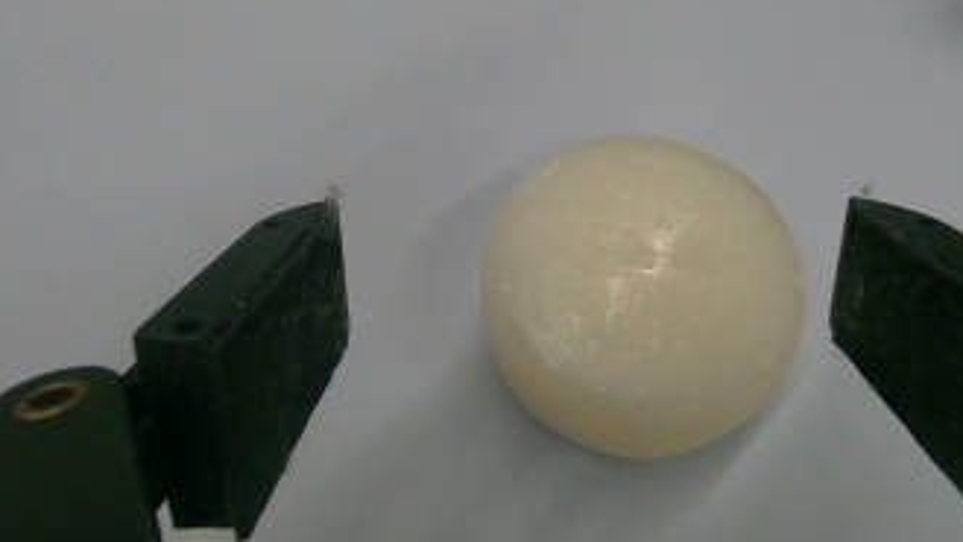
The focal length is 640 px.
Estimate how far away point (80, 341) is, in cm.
15.0
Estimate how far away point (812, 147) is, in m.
0.18
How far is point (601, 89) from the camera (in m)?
0.19
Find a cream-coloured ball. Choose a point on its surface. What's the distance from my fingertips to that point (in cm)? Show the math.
Where the fingertips would meet: at (578, 241), depth ≈ 11.4 cm
Cream-coloured ball: at (642, 273), depth ≈ 12.2 cm
Ahead = object depth - fingertip depth = 12.2 - 11.4 = 0.8 cm
Right of the fingertips ≈ 1.3 cm
Down from the fingertips ≈ 0.7 cm
Straight-line distance = √(ahead² + right² + down²) = √(0.8² + 1.3² + 0.7²) = 1.7 cm
